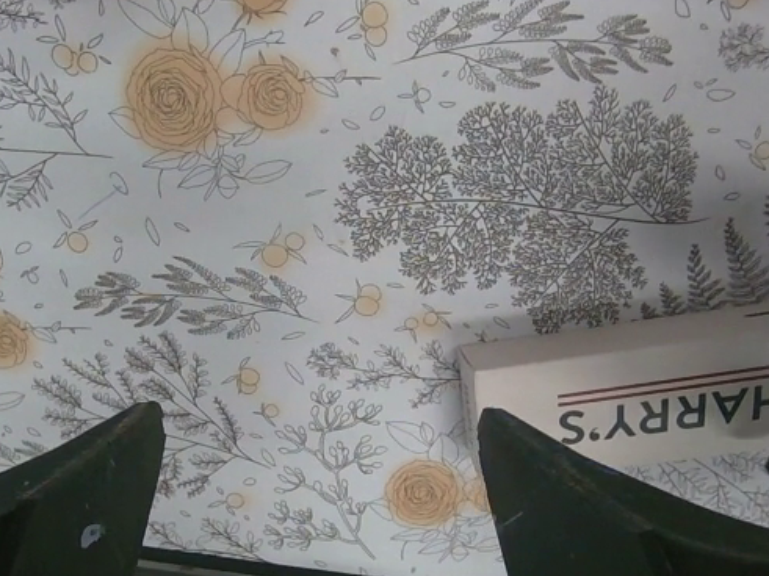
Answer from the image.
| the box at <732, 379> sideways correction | Right by 173 millimeters. |
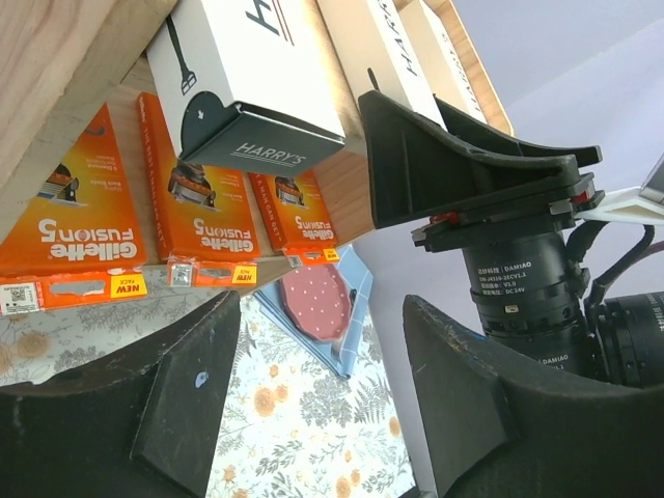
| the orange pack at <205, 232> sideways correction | Left by 110 millimeters. |
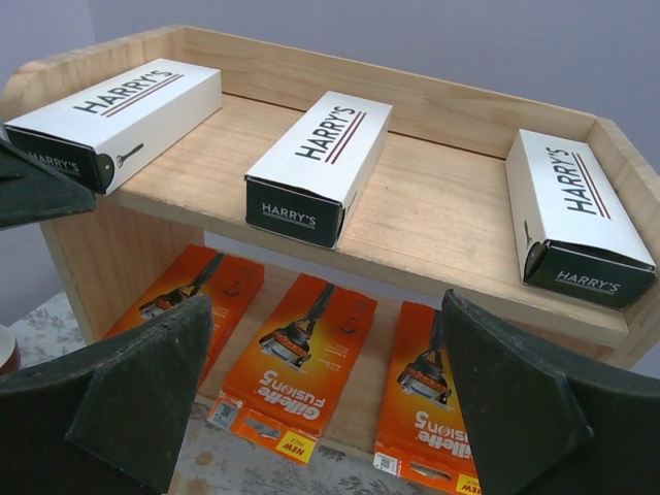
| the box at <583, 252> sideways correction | Right by 133 millimeters. |
